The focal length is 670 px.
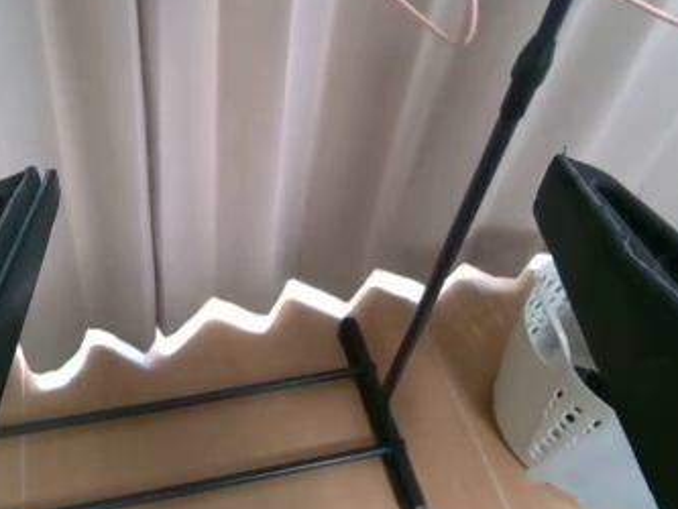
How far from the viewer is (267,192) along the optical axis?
109.4cm

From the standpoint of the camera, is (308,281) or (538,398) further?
(308,281)

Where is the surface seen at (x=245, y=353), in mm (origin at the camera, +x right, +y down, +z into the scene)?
(-198, 202, 1373)

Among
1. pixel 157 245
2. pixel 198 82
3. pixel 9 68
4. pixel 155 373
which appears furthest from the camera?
pixel 155 373

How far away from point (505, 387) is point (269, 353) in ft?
1.509

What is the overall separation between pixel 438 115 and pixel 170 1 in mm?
526

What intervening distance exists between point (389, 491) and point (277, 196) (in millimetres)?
576

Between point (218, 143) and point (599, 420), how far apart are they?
70.7cm

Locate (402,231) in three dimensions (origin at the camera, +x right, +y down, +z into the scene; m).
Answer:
(0.121, -0.050, 1.371)

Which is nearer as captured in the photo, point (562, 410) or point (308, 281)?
point (562, 410)

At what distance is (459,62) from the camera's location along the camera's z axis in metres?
1.060

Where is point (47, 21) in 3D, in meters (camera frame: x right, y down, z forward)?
(-0.362, -0.290, 0.768)

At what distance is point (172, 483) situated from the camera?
46.26 inches

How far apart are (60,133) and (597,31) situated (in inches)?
32.67

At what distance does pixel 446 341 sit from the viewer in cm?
148.5

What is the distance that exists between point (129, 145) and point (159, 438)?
1.949ft

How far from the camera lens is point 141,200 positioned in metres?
0.990

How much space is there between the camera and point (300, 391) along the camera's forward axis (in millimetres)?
1341

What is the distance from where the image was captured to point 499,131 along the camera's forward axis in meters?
0.781

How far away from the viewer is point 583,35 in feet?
3.483

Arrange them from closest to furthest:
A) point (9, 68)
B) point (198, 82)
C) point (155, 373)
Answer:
point (9, 68)
point (198, 82)
point (155, 373)

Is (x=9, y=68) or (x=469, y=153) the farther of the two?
(x=469, y=153)

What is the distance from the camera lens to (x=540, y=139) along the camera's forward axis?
123.5cm
